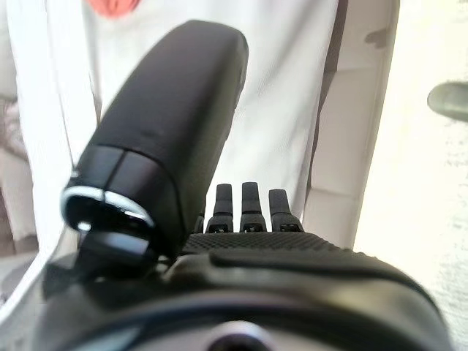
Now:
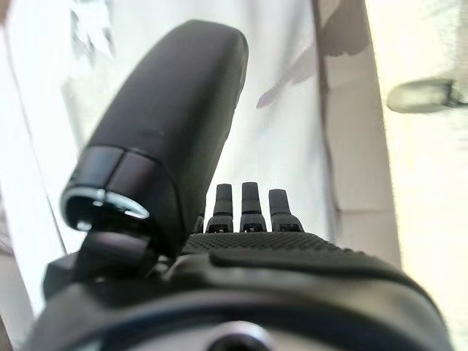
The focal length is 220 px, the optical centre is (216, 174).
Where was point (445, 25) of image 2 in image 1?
out of view
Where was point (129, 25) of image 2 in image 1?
out of view
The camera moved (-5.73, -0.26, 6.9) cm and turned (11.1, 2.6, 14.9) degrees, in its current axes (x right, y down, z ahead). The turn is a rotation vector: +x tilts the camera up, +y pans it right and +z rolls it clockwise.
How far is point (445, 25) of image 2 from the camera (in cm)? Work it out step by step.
Match in image 1: out of view, so can't triangulate
Depth ≈ 47.0 cm
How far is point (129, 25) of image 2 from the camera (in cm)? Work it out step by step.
Match in image 1: out of view, so can't triangulate
Depth ≈ 37.5 cm
